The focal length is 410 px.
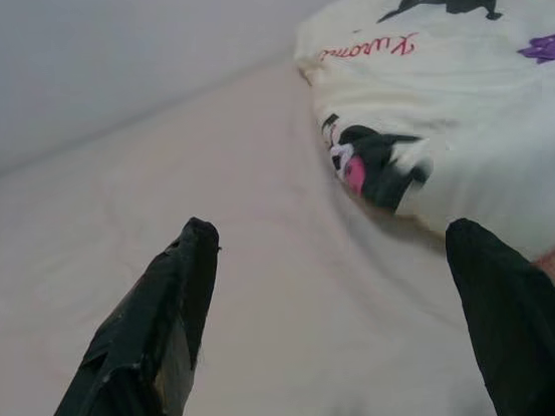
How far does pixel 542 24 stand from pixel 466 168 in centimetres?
25.4

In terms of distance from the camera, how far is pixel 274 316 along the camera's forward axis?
36.1 cm

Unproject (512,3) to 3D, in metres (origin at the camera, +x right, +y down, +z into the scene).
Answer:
(0.298, -0.260, 0.506)

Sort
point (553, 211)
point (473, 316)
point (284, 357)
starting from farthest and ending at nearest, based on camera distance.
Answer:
point (284, 357), point (553, 211), point (473, 316)

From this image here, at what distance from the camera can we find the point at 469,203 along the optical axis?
297mm

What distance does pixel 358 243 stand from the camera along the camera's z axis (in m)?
0.376

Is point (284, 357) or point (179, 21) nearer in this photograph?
point (284, 357)

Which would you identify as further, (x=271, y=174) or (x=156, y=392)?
(x=271, y=174)

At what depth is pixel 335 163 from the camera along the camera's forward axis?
0.438 metres

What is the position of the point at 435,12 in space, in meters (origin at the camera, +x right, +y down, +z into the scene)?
(0.221, -0.274, 0.563)

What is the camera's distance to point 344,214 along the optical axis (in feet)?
1.356

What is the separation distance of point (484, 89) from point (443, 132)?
7.3cm

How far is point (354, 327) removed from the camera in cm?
31.6

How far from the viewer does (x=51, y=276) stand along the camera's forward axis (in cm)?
57.8

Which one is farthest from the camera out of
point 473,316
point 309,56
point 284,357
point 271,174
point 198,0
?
point 198,0

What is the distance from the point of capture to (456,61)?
1.488 feet

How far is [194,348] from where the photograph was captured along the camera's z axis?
8.6 cm

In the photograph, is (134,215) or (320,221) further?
(134,215)

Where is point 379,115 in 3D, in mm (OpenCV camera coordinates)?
(108, -97, 430)

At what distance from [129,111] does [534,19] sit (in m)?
0.794

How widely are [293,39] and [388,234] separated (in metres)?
0.628

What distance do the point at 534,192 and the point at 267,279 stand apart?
0.236m

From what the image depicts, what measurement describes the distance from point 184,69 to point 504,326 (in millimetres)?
907
